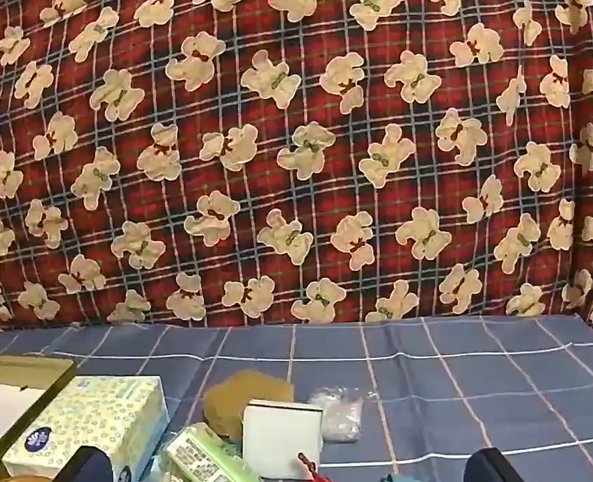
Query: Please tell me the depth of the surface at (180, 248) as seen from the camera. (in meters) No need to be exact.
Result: 0.56 meters, roughly.
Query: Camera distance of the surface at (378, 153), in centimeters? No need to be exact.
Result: 55 centimeters or so.
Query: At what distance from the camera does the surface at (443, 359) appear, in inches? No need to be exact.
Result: I'd estimate 18 inches.
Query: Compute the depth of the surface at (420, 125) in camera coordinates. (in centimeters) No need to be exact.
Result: 54 centimeters from the camera.
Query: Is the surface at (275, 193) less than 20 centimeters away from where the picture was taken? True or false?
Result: false
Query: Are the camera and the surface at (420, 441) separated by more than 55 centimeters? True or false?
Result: false
